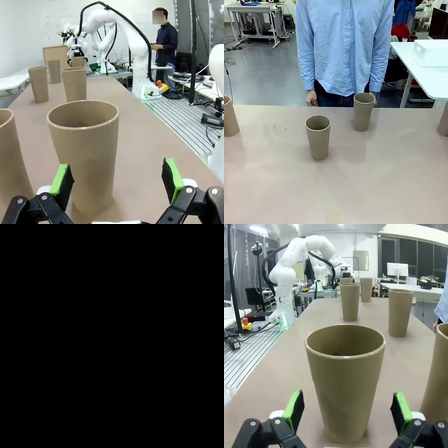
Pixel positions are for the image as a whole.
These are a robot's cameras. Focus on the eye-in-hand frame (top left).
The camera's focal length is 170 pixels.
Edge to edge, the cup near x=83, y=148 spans 7.2 cm.
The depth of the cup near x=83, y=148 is 17.1 cm.
